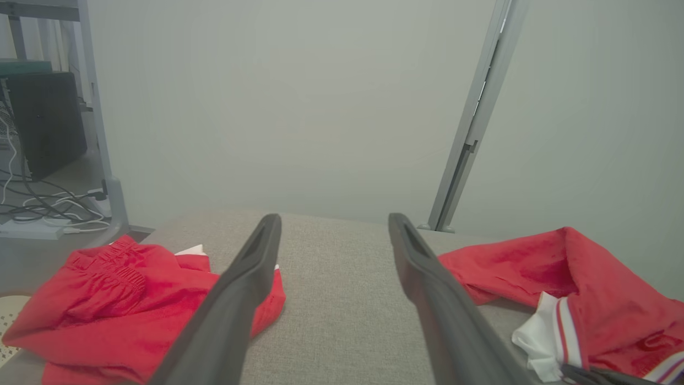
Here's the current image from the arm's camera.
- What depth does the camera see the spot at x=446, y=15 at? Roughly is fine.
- Maybe 24 in.
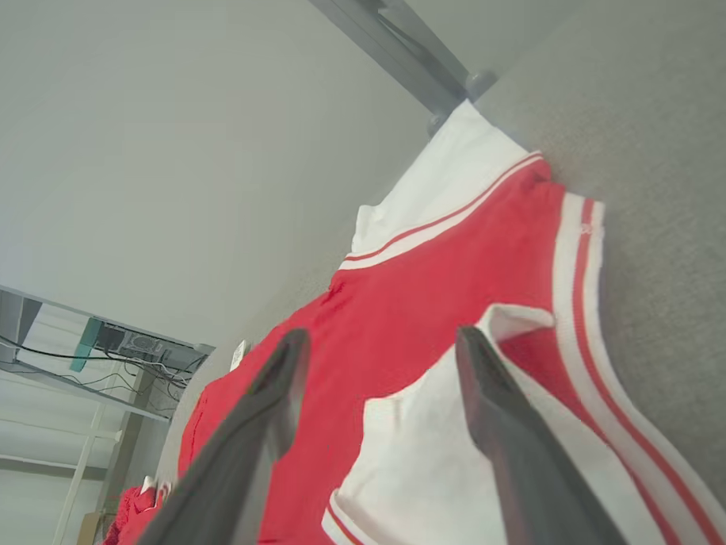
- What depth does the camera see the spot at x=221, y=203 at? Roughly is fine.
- Maybe 28 in.
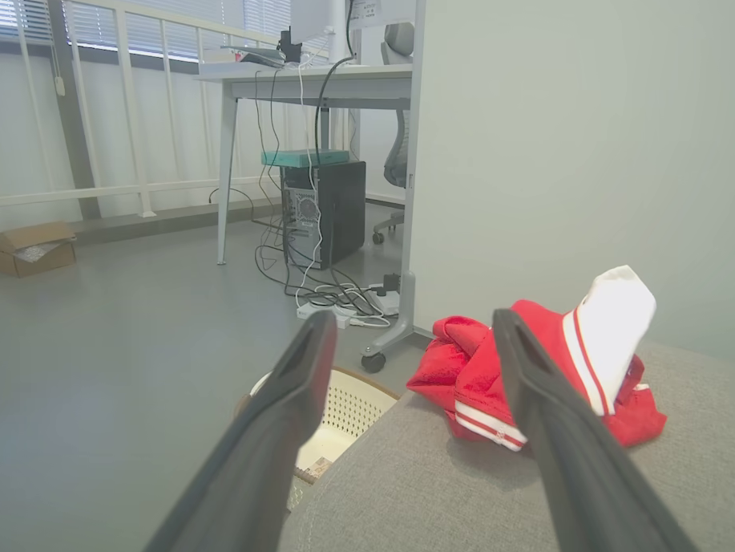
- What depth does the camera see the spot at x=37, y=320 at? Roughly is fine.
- Maybe 52 in.
